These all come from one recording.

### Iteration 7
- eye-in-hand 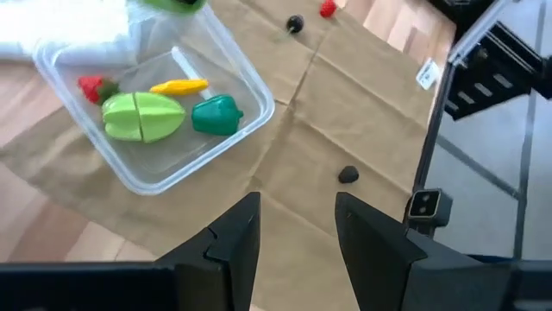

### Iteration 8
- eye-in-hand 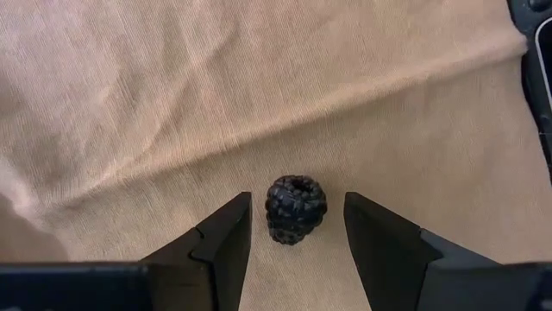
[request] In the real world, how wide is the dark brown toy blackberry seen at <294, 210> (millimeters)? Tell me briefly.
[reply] Probably around 22 millimetres.
